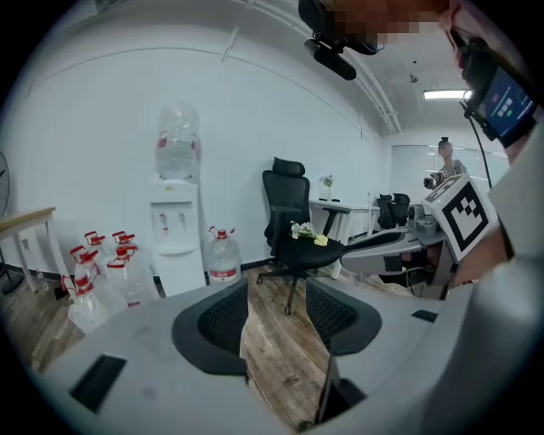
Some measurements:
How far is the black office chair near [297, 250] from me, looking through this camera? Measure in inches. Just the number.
32.8
